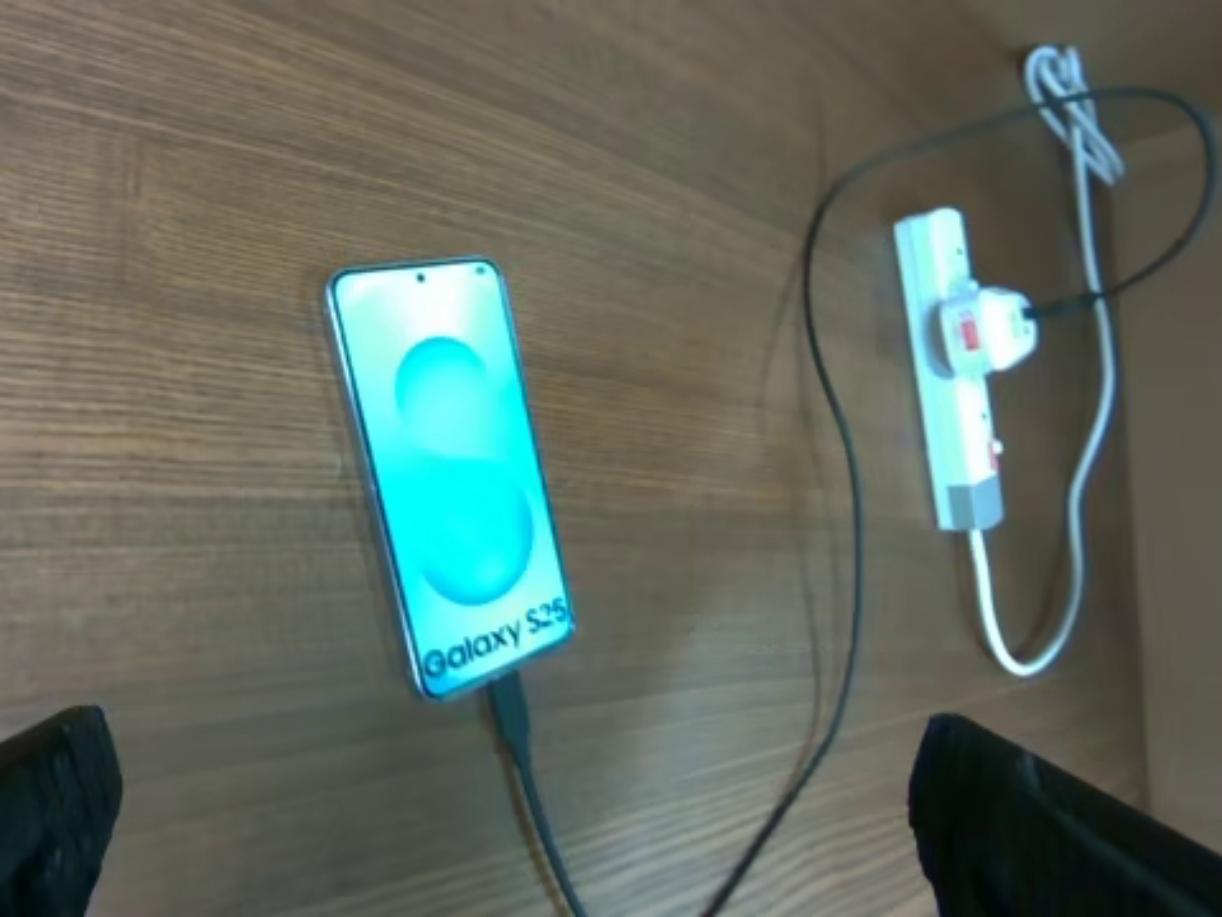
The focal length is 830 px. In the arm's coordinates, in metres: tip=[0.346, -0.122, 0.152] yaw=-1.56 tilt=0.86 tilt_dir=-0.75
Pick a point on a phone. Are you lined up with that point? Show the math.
Phone: at (421, 314)
Where the gripper would land if it went straight down: (144, 638)
Error right in the image ≈ 0.079 m
Error up in the image ≈ 0.105 m
Image right, in the arm's axes = (cos(yaw), sin(yaw)) = (cos(-1.56), sin(-1.56)) = (0.011, -1.000)
Image up, in the arm's axes = (-sin(yaw), cos(yaw)) = (1.000, 0.011)
Move = error right · image right + error up · image up = 0.079 · (0.011, -1.000) + 0.105 · (1.000, 0.011) = (0.106, -0.078) m
Goal = tip + move = (0.346, -0.122) + (0.106, -0.078) = (0.452, -0.200) m
Length of the move = √(0.106² + (-0.078)²) = 0.132 m
Lined up (within 0.02 m)? 0.132 ≥ 0.02, so no
